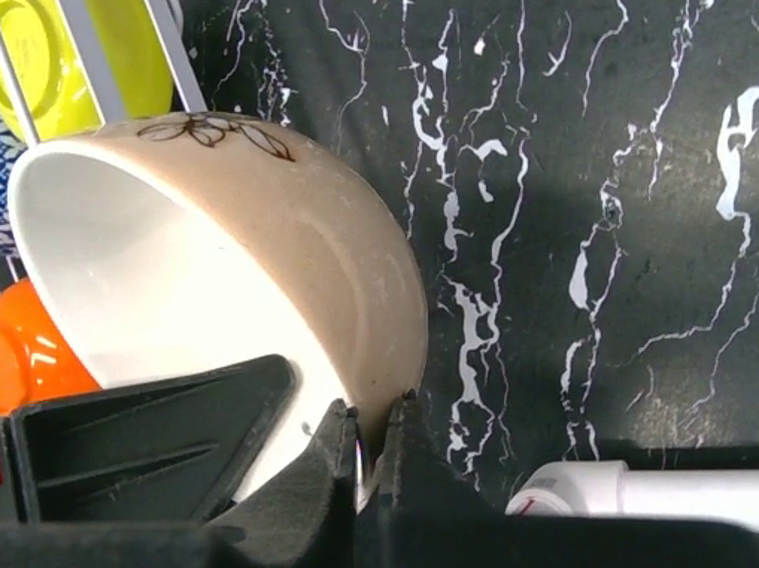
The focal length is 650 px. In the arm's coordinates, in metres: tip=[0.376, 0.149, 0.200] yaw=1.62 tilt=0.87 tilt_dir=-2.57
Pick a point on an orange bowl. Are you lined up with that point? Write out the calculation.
Orange bowl: at (26, 370)
Spot straight below the gripper: (586, 321)
Gap right in the picture ≈ -0.292 m
Gap up in the picture ≈ -0.034 m
Picture right, in the arm's axes = (cos(yaw), sin(yaw)) = (cos(1.62), sin(1.62)) = (-0.049, 0.999)
Picture up, in the arm's axes = (-sin(yaw), cos(yaw)) = (-0.999, -0.049)
Move = gap right × picture right + gap up × picture up = -0.292 × (-0.049, 0.999) + (-0.034) × (-0.999, -0.049) = (0.048, -0.290) m
New position = tip + move = (0.376, 0.149) + (0.048, -0.290) = (0.424, -0.141) m
Distance to move = √(0.048² + (-0.290)²) = 0.294 m
Lined up (within 0.02 m)? 0.294 ≥ 0.02, so no
